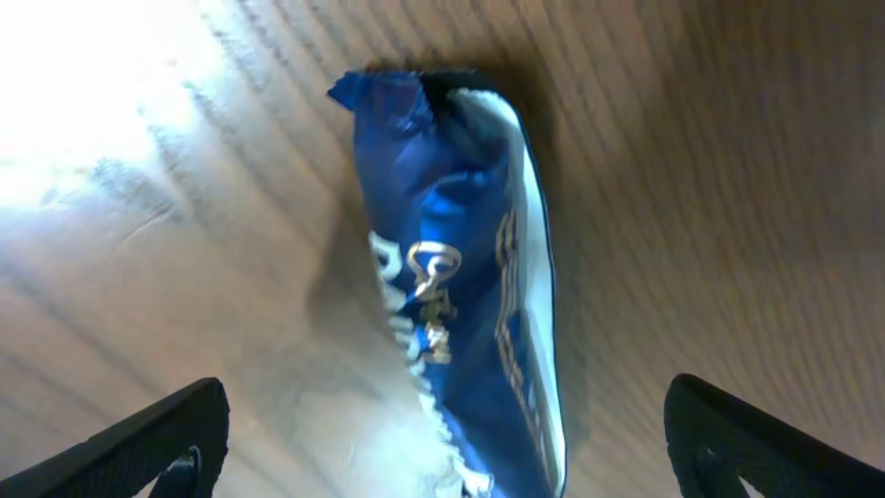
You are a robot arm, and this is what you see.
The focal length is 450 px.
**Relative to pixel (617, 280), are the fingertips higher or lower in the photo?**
lower

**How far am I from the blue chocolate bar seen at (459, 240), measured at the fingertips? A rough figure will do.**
4 cm

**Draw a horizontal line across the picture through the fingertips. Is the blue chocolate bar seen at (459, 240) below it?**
no

